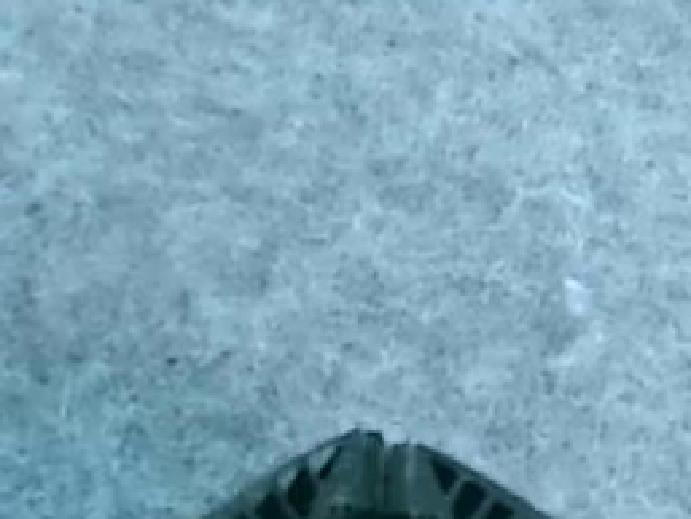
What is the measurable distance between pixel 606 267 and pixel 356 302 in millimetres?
35

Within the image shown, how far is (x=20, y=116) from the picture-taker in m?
0.164

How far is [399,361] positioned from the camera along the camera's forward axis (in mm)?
159

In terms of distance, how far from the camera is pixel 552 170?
0.552 feet

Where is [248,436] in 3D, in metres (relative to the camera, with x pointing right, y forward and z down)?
(-0.012, 0.155, 0.022)

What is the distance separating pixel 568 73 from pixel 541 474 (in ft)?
0.189

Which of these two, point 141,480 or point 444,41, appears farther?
point 444,41

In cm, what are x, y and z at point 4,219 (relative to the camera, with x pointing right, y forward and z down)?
(-4.3, 16.0, -0.5)

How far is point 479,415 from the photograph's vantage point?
15.8cm

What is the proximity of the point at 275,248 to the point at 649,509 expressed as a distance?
6.0cm

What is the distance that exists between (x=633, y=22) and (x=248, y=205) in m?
0.063

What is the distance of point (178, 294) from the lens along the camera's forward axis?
159mm

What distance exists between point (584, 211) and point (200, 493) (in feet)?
0.210

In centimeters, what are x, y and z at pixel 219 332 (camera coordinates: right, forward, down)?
(-1.6, 15.8, 0.9)

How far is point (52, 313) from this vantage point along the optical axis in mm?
157

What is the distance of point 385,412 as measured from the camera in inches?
6.17

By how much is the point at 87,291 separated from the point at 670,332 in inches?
3.05

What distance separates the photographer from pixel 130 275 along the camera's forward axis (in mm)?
159

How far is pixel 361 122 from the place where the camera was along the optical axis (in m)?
0.168
